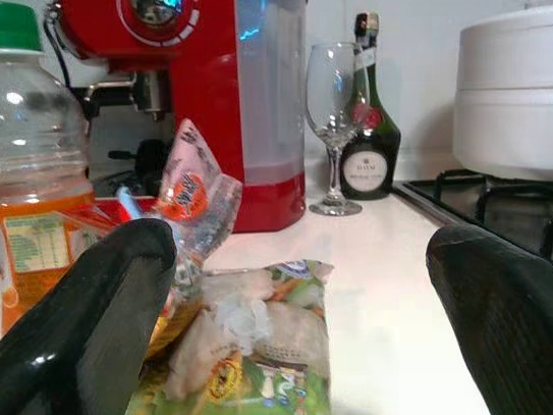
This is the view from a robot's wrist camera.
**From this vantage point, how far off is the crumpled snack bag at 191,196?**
8.5 inches

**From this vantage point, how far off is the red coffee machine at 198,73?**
16.2 inches

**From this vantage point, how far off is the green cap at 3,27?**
7.1 inches

